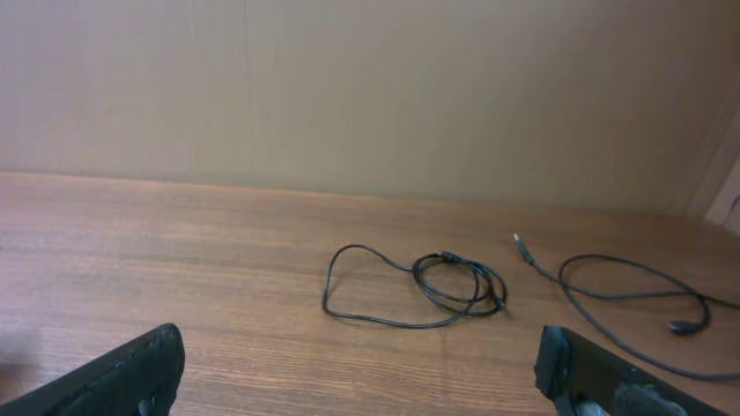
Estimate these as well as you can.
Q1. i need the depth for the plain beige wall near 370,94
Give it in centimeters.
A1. 58.6 centimeters

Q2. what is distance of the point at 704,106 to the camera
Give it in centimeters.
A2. 57.1 centimeters

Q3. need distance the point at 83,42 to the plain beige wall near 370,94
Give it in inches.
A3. 17.6 inches

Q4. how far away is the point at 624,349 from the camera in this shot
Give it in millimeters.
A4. 344 millimeters

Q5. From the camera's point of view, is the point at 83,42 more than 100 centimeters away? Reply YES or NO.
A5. NO

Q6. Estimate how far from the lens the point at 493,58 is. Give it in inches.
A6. 21.9 inches

